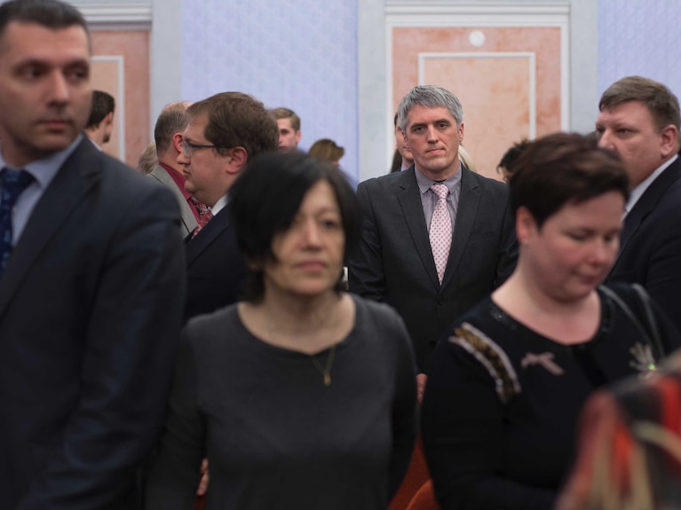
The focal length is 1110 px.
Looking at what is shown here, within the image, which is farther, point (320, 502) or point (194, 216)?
point (194, 216)

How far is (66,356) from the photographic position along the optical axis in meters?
2.10

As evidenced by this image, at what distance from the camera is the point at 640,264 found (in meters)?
2.98

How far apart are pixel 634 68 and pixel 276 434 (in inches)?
263

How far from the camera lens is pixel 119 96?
8.27 metres

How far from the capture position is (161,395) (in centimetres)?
213

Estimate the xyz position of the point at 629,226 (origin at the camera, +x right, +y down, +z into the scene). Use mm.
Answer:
(808, -80, 3099)

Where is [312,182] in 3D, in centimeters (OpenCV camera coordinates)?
(-5, -14, 214)

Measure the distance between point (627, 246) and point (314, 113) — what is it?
518cm

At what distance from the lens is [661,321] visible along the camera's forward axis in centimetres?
226

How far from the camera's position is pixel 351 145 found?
805cm

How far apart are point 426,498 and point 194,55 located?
5919 millimetres

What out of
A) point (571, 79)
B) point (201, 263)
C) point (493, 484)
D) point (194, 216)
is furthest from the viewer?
point (571, 79)

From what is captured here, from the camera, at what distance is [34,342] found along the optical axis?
2.07 m

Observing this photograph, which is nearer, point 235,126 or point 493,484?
point 493,484

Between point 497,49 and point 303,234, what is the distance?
6.40 metres

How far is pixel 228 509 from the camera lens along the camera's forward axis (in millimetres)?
2083

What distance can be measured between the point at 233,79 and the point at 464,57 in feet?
5.63

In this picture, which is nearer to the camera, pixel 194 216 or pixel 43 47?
pixel 43 47

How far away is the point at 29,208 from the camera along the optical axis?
220 cm

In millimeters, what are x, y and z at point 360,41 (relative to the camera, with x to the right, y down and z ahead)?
(142, -1553, 8046)

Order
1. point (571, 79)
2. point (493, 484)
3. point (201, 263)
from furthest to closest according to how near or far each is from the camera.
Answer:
point (571, 79)
point (201, 263)
point (493, 484)

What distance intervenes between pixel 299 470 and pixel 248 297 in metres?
0.38
